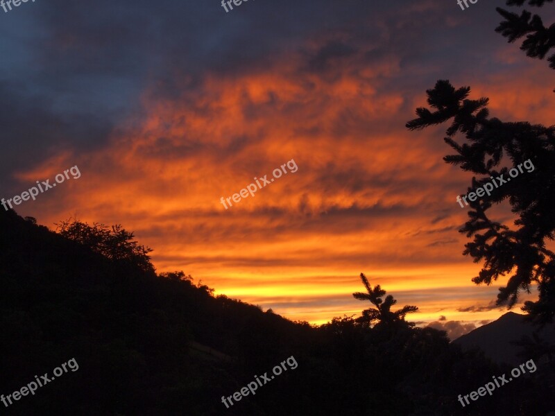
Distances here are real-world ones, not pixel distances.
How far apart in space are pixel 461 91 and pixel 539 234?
3.36 m

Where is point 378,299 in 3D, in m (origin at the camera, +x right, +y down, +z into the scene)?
(3.53, 3.22, 16.25)

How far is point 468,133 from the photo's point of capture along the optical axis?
6.12 m

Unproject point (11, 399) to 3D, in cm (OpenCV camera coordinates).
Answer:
(-1048, 753, 1828)

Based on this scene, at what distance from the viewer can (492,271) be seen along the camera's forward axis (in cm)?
857

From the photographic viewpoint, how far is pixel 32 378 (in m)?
20.2

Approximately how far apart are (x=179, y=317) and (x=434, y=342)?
101ft

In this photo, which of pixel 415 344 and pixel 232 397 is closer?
pixel 415 344

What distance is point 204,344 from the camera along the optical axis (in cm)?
4344

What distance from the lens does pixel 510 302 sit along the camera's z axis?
8.55 meters

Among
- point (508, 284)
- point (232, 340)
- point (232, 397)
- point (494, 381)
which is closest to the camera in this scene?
point (508, 284)

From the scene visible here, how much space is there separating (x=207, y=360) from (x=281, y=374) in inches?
309

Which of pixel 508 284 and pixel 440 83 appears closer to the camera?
pixel 440 83

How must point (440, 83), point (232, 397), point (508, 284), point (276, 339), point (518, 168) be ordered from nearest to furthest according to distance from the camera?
1. point (440, 83)
2. point (518, 168)
3. point (508, 284)
4. point (232, 397)
5. point (276, 339)

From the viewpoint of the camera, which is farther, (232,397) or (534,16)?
(232,397)

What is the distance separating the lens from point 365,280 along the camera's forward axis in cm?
1645

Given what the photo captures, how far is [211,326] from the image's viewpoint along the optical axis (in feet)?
163

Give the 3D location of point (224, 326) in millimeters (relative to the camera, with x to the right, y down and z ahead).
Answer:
(-6082, 13555, 53188)

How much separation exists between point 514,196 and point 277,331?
2340 centimetres

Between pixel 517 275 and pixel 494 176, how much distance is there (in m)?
2.28

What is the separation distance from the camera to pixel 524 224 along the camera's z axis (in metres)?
7.57

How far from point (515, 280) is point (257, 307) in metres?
60.7

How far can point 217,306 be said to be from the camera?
63.9 metres
